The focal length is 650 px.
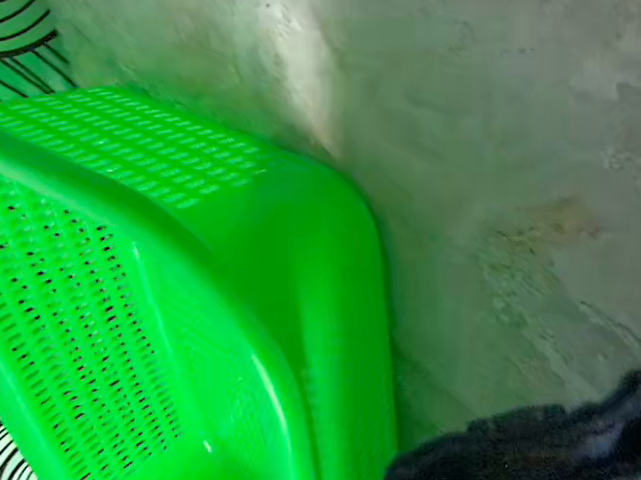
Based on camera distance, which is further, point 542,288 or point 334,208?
point 334,208

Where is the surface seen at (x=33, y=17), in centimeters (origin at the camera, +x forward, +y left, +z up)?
(41.5, 15.3, 11.9)

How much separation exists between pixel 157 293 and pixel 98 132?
0.173 m

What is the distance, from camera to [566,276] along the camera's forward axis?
238 mm

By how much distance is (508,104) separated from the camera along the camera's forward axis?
0.218 metres

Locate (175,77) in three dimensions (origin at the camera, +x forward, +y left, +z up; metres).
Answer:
(0.348, 0.067, 0.077)

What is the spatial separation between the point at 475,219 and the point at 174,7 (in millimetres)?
169

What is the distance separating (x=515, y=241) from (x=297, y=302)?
8.5 centimetres

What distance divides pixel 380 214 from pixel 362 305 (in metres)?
0.038

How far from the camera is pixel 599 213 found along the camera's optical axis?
8.43 inches

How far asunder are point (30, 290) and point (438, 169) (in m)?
0.276

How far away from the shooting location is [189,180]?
0.277 metres

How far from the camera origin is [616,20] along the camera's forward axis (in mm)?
177

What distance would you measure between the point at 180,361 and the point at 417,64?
1.080 ft

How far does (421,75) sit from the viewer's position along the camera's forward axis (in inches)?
9.43

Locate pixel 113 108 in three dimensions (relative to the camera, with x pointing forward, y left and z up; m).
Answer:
(0.344, 0.093, 0.060)

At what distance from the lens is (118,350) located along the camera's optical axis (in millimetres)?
488

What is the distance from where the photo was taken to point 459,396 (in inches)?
12.70

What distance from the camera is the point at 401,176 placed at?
10.75 inches
